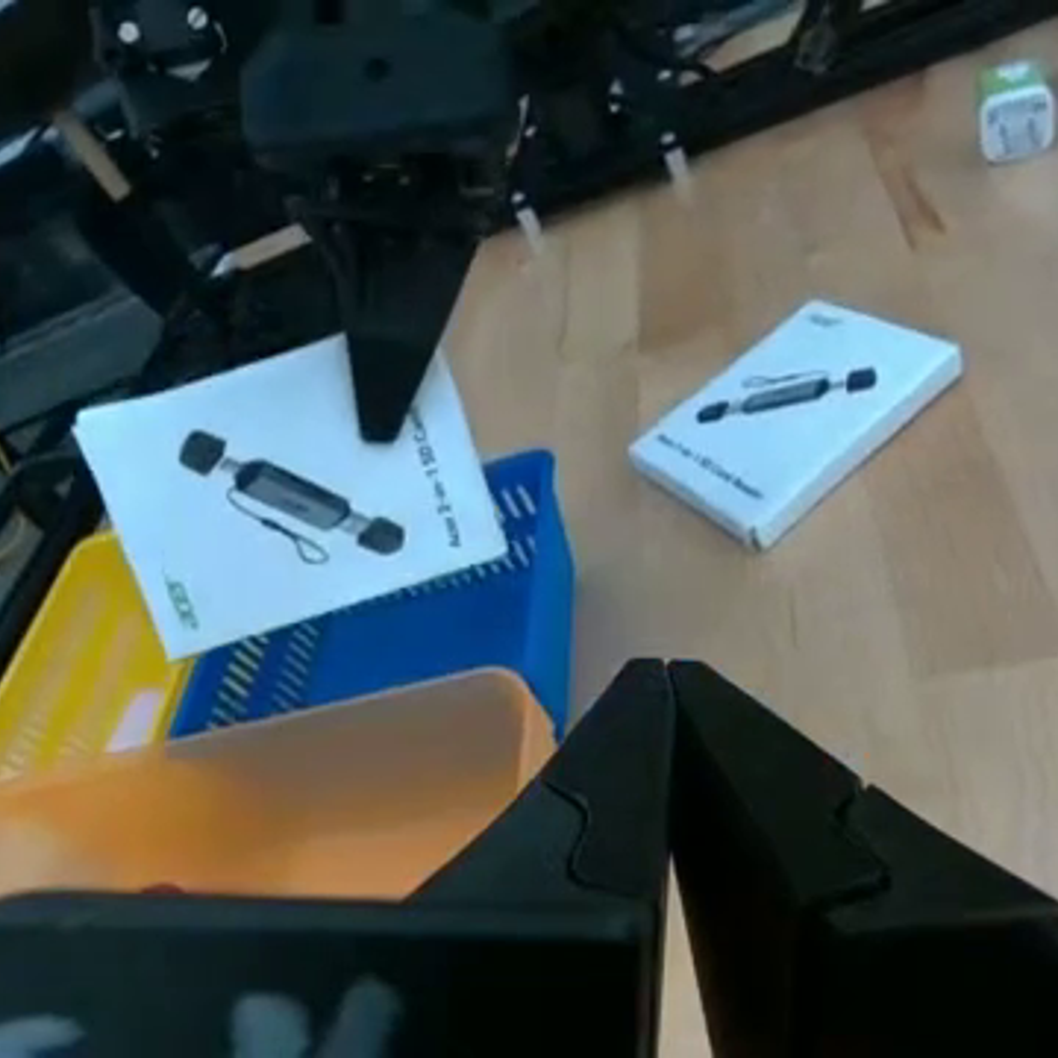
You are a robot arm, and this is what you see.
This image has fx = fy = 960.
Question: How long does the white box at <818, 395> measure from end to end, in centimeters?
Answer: 11.9

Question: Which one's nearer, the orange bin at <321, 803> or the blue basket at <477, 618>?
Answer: orange bin

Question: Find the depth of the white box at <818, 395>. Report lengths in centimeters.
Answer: 39.7

